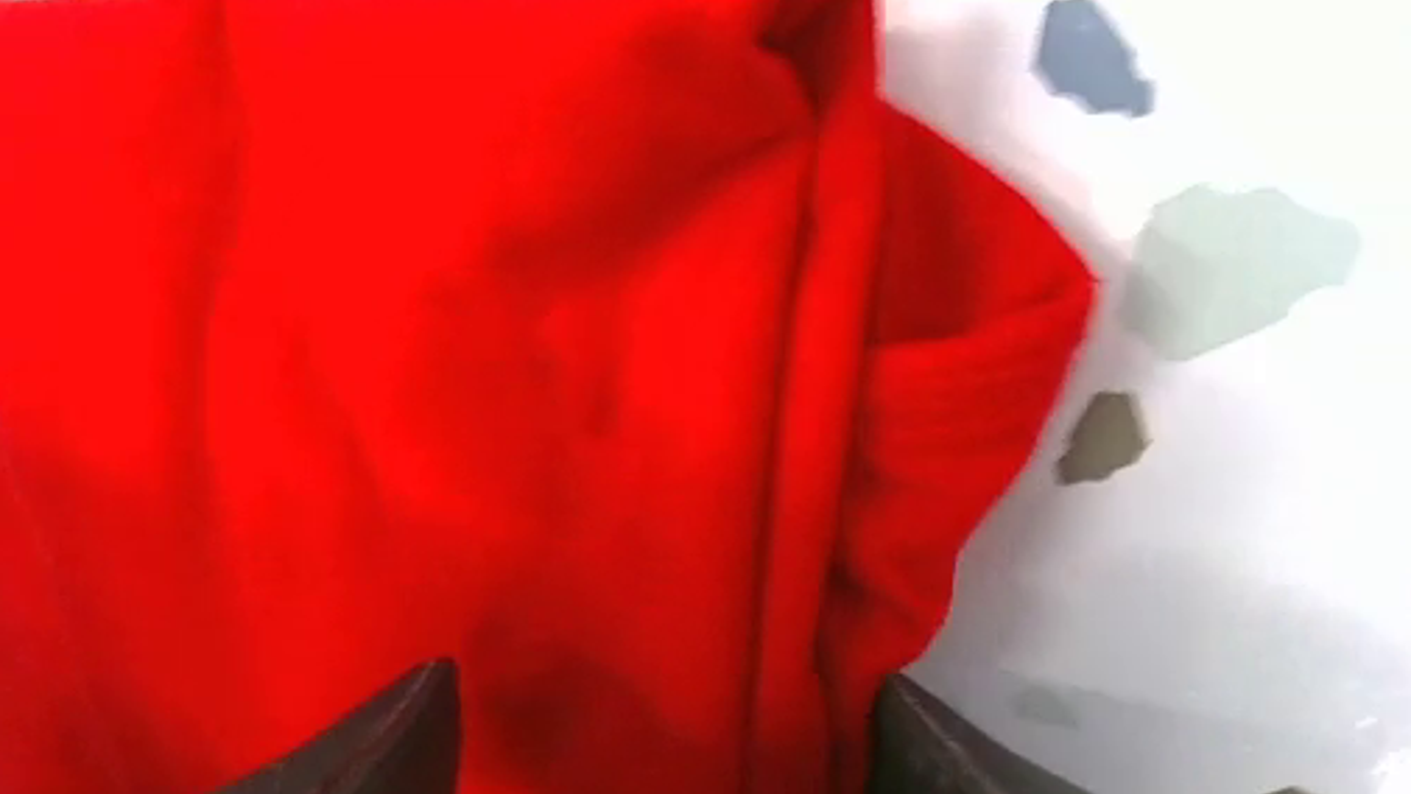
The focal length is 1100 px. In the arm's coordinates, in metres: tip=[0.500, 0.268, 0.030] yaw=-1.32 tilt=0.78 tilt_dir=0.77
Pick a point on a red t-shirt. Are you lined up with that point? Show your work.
Red t-shirt: at (258, 336)
Going straight down, the gripper lands at: (651, 689)
Offset right in the picture ≈ -0.058 m
Offset up in the picture ≈ 0.047 m
Picture right, in the arm's axes = (cos(yaw), sin(yaw)) = (cos(-1.32), sin(-1.32)) = (0.248, -0.969)
Picture up, in the arm's axes = (-sin(yaw), cos(yaw)) = (0.969, 0.248)
Move = offset right · picture right + offset up · picture up = -0.058 · (0.248, -0.969) + 0.047 · (0.969, 0.248) = (0.031, 0.068) m
New position = tip + move = (0.500, 0.268) + (0.031, 0.068) = (0.531, 0.336) m
Distance to move = √(0.031² + 0.068²) = 0.075 m
Lined up (within 0.02 m)? 0.075 ≥ 0.02, so no
